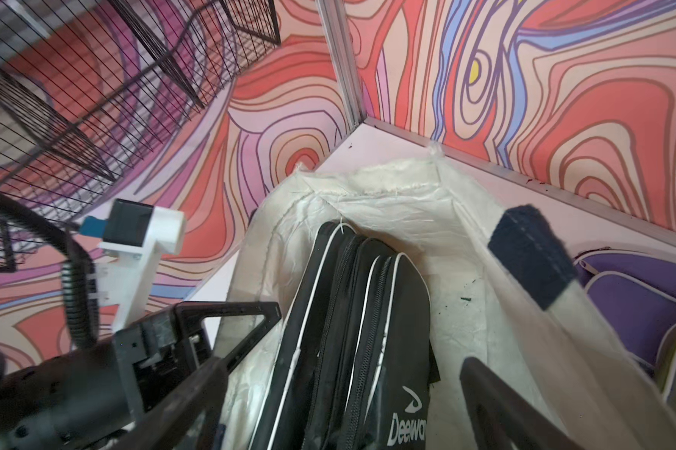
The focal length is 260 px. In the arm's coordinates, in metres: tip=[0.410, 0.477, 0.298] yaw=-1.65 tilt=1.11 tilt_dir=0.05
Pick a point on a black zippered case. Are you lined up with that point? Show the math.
Black zippered case: at (347, 399)
Going straight down, the gripper lands at: (384, 400)
Error right in the picture ≈ -0.028 m
Error up in the picture ≈ 0.000 m
Picture right, in the arm's axes = (cos(yaw), sin(yaw)) = (cos(-1.65), sin(-1.65)) = (-0.079, -0.997)
Picture up, in the arm's axes = (-sin(yaw), cos(yaw)) = (0.997, -0.079)
Move = error right · picture right + error up · picture up = -0.028 · (-0.079, -0.997) + 0.000 · (0.997, -0.079) = (0.002, 0.028) m
Goal = tip + move = (0.410, 0.477) + (0.002, 0.028) = (0.412, 0.505) m
Length of the move = √(0.002² + 0.028²) = 0.028 m
Lined up (within 0.02 m)? 0.028 ≥ 0.02, so no
